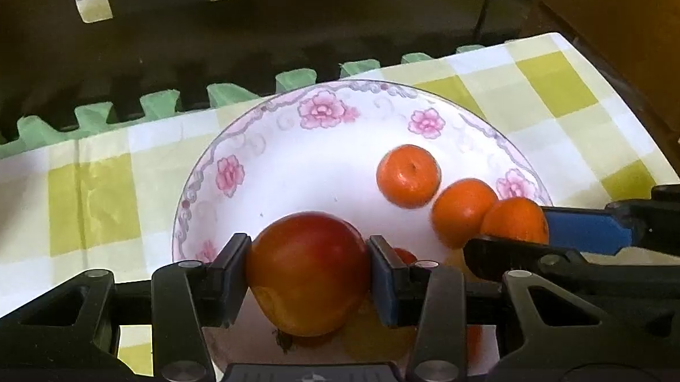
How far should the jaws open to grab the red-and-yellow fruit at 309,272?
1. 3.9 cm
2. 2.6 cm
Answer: 1
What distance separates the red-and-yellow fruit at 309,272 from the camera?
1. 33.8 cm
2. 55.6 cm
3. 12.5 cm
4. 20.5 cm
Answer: 3
